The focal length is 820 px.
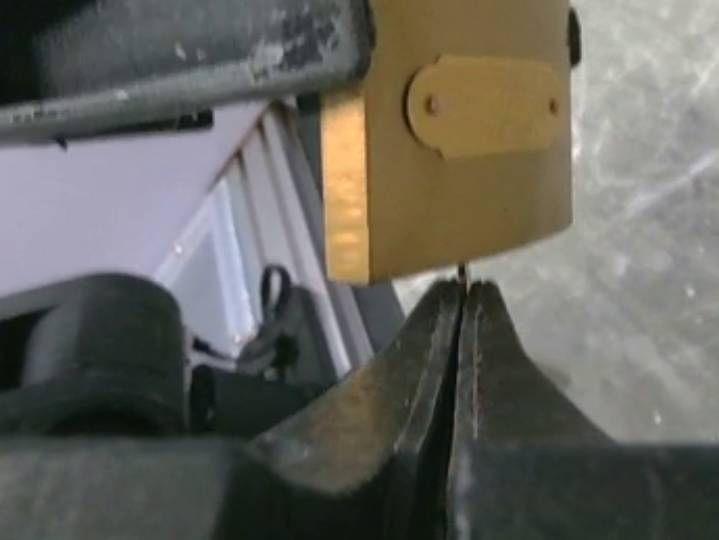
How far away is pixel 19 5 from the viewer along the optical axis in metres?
0.141

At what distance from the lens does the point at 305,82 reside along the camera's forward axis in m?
0.114

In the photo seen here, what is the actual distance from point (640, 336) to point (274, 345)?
9.39 inches

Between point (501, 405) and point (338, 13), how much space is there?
5.6 cm

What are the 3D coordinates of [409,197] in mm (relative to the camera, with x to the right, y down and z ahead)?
(7, -11, 121)

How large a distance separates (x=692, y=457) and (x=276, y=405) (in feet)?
1.227

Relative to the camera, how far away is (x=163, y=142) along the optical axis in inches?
25.29

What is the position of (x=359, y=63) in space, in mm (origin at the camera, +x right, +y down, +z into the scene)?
(0, -28, 109)

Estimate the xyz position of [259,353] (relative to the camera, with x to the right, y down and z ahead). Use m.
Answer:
(-0.055, 0.046, 0.486)

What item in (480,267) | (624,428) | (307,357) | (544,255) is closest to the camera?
(624,428)

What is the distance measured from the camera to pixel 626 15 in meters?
0.341

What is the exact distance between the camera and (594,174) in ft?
1.076

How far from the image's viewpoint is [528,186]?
141 mm

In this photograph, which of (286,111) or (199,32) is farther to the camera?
(286,111)

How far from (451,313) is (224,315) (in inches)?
18.11

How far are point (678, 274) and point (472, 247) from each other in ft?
0.570

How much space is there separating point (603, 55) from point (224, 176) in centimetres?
37.8

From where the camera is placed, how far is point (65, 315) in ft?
1.156

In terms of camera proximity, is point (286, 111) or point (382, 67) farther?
point (286, 111)

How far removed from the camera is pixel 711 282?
0.264m

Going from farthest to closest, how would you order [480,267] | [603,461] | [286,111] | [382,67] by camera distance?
[286,111] > [480,267] > [382,67] > [603,461]

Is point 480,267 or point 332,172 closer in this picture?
point 332,172

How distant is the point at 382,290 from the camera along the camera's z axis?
1.428ft
